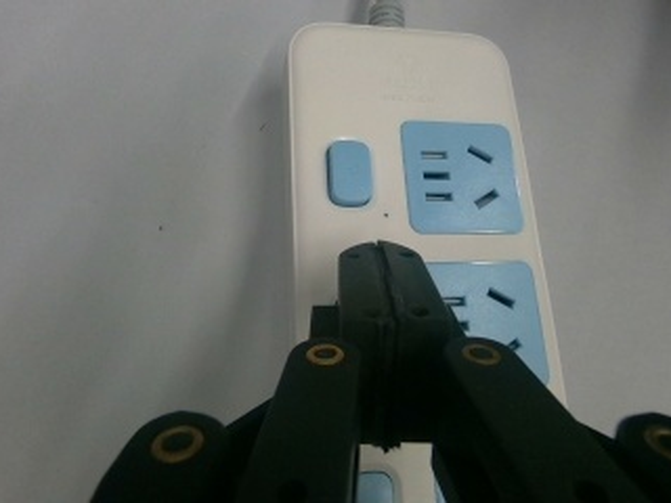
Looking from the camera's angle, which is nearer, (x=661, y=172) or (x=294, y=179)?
(x=294, y=179)

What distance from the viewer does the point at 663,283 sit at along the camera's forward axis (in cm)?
16.7

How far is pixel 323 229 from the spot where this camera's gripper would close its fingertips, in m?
0.020

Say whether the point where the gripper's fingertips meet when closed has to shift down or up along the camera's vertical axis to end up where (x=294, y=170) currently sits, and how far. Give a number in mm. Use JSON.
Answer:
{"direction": "up", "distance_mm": 30}

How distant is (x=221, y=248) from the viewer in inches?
5.70

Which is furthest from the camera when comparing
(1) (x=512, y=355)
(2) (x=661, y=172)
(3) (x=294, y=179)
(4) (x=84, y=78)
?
(2) (x=661, y=172)

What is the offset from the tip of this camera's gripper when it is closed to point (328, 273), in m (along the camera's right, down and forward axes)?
(-0.011, -0.002, 0.005)

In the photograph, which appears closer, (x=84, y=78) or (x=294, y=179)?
(x=294, y=179)

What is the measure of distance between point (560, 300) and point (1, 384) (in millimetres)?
177

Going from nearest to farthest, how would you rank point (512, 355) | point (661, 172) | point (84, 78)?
point (512, 355) → point (84, 78) → point (661, 172)

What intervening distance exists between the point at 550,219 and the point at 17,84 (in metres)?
0.188

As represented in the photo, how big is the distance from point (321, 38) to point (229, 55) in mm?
44

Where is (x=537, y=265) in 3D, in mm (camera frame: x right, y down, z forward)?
(57, 4, 128)

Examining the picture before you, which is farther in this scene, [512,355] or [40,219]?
[40,219]

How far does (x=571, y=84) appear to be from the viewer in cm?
18.3

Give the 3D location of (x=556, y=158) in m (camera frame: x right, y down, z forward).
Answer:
(0.084, -0.036, 0.173)

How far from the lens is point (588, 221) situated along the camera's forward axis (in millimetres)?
169

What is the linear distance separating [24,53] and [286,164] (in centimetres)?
10.1

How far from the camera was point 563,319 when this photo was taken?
0.157 metres

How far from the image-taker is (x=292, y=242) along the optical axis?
0.121m

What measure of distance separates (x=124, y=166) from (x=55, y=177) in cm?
2.1

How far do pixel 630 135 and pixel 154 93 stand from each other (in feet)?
0.596

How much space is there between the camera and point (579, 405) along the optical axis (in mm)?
151

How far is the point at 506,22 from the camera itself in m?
0.185

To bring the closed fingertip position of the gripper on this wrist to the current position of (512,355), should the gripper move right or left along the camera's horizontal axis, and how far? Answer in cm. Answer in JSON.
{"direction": "right", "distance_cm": 1.8}

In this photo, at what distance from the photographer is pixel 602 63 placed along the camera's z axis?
0.616 feet

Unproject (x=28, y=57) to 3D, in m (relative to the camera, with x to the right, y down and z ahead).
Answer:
(-0.103, -0.065, 0.150)
